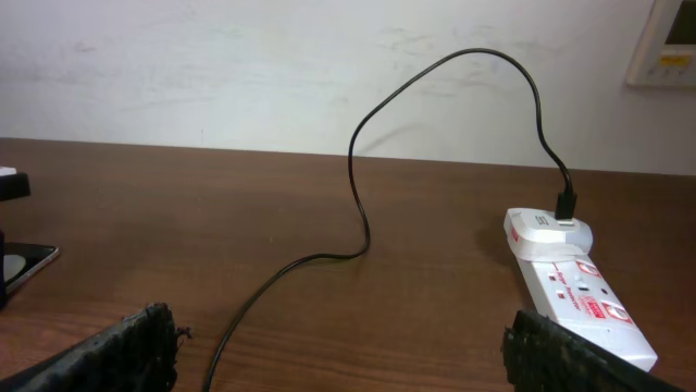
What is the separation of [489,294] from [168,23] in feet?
2.05

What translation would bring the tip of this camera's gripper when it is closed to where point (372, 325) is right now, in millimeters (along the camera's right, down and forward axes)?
(24, 79, 214)

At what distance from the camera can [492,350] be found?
287 mm

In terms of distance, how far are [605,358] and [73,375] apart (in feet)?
0.32

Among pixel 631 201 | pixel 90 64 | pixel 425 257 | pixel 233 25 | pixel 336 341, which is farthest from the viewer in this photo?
pixel 90 64

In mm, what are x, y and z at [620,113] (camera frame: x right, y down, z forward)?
(440, -129, 557)

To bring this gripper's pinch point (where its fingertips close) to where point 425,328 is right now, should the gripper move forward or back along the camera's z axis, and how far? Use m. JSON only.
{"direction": "forward", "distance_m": 0.212}

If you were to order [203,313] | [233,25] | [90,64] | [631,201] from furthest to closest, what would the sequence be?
[90,64] → [233,25] → [631,201] → [203,313]

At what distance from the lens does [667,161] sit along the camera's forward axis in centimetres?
57.8

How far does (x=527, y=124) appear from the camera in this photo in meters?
0.58

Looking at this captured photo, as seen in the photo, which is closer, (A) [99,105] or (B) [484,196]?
(B) [484,196]

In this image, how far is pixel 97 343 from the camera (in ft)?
0.23

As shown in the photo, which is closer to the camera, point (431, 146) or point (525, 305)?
point (525, 305)

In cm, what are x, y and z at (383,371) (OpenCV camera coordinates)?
(3.0, 13.6, 27.0)

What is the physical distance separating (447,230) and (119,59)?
625 mm

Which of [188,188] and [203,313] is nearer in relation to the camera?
[203,313]

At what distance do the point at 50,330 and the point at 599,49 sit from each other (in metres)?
0.75

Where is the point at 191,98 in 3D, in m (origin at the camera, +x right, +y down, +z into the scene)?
(-0.276, -0.174, 0.634)

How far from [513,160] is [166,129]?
0.64 meters

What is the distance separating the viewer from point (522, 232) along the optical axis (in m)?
0.34

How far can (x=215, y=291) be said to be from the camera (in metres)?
0.34

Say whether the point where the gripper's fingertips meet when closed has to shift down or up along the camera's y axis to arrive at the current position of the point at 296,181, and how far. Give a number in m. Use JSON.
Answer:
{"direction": "up", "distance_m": 0.056}

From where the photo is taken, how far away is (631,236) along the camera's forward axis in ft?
1.40

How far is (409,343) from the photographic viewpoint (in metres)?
0.29

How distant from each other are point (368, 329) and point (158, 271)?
0.744ft

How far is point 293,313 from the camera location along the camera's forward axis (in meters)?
0.32

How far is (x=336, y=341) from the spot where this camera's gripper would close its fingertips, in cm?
21.7
